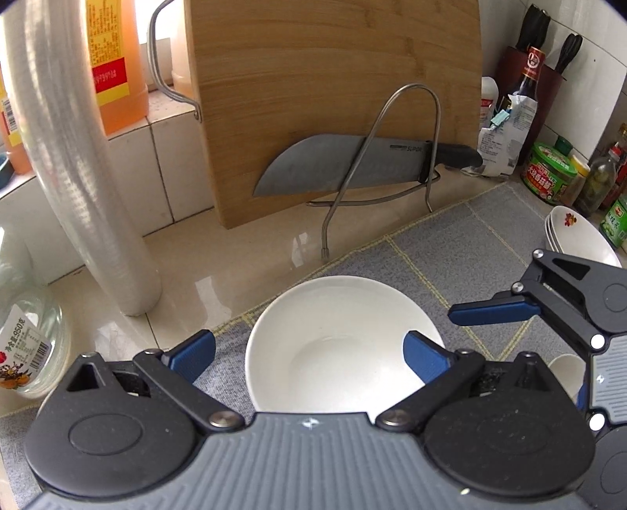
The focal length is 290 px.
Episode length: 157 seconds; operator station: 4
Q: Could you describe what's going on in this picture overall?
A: A robot gripper with dark grey parts and blue pads is positioned over a kitchen counter, close to a white bowl on a grey cloth. Behind it, a wooden board and a wide blade are held upright by a metal wire stand. Bottles, containers and more dishes sit around the edges.
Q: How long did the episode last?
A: The episode lasted 157 seconds.
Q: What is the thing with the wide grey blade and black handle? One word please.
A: Cleaver
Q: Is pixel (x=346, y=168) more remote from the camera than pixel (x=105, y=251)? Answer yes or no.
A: Yes
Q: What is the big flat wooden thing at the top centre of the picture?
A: A cutting board
